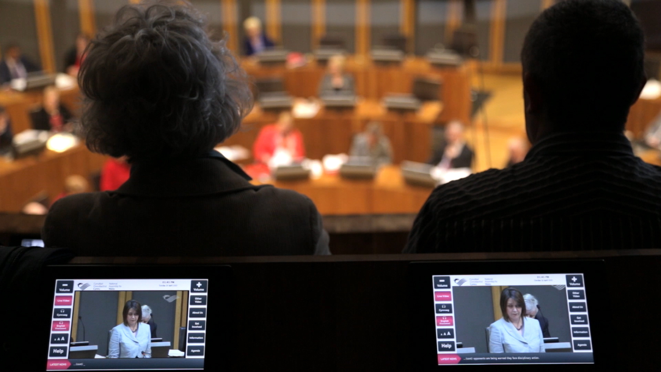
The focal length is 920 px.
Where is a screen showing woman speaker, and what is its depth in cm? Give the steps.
Location: (512, 320)
Edges: (434, 316), (589, 321)
Apparent span = √((589 − 434)² + (321 − 316)²) = 155 px
Actual span ≈ 20.8 cm
Distance = focal length × actual span / apparent span = 920 × 20.8 / 155 = 123.5 cm
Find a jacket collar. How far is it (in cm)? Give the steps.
Location: (186, 177)
Edges: (116, 190), (247, 175)
Apparent span = √((247 − 116)² + (190 − 175)²) = 132 px
Actual span ≈ 20.4 cm
Distance = focal length × actual span / apparent span = 920 × 20.4 / 132 = 142.2 cm
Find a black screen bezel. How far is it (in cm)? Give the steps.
Location: (497, 267)
Edges: (410, 309), (606, 301)
Apparent span = √((606 − 410)² + (309 − 301)²) = 196 px
Actual span ≈ 26.6 cm
Distance = focal length × actual span / apparent span = 920 × 26.6 / 196 = 124.9 cm
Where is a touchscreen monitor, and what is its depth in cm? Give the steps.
Location: (128, 323)
Edges: (50, 328), (211, 320)
Apparent span = √((211 − 50)² + (328 − 320)²) = 161 px
Actual span ≈ 21.6 cm
Distance = focal length × actual span / apparent span = 920 × 21.6 / 161 = 123.4 cm
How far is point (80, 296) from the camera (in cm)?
124.0
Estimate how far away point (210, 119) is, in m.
1.431
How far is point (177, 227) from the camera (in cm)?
138.6
